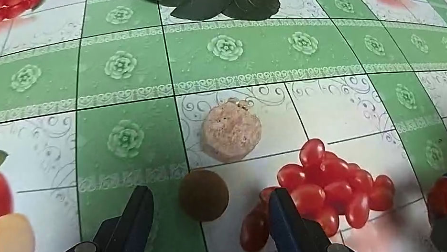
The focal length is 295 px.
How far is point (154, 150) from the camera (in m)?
0.150
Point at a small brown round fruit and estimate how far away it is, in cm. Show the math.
Position in the image: (203, 195)
Opposite edges: (184, 176), (223, 214)
Span in pixels = √((223 - 184)² + (214 - 176)²) = 54 px
Real span ≈ 2.6 cm
Depth = focal length · real span / span in pixels = 295 · 2.6 / 54 = 14.2 cm
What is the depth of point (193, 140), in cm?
15.4
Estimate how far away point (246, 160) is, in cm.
15.0
